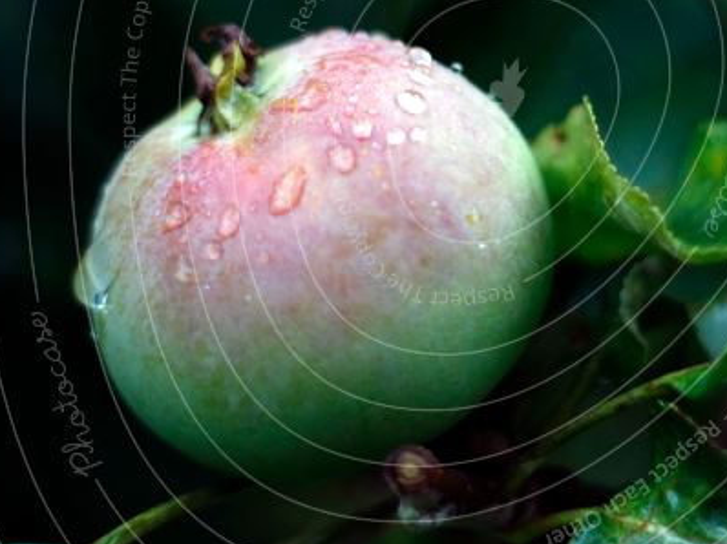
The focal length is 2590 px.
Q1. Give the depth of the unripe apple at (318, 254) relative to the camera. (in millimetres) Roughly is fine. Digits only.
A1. 256

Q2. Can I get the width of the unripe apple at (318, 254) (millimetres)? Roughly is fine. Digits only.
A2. 48

